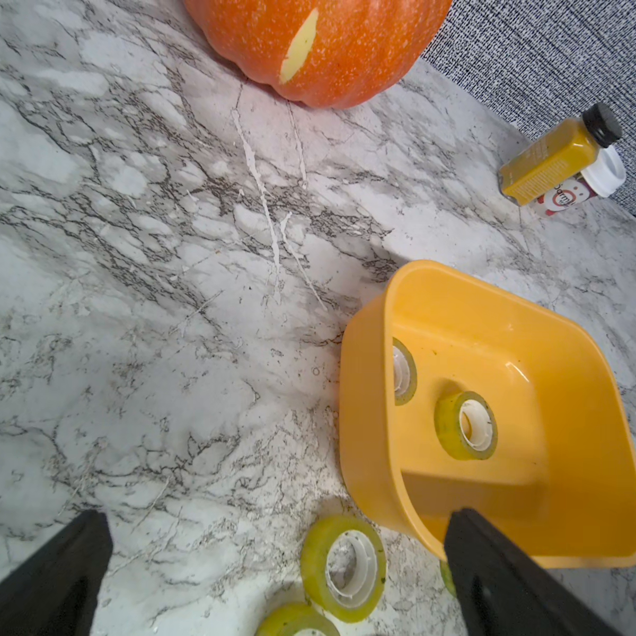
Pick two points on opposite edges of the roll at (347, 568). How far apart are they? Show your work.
True size ≈ 4.9 cm
Edges: (301, 568), (386, 568)
Size in pixels = 386 - 301 = 85 px
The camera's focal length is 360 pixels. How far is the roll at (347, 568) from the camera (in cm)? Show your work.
Distance from the camera = focal length × true size / size in pixels = 360 × 4.9 / 85 = 20.8 cm
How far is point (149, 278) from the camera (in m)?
0.208
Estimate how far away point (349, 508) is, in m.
0.221
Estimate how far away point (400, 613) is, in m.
0.216
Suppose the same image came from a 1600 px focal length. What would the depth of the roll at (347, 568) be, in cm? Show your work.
Distance from the camera = focal length × true size / size in pixels = 1600 × 4.9 / 85 = 92.2 cm
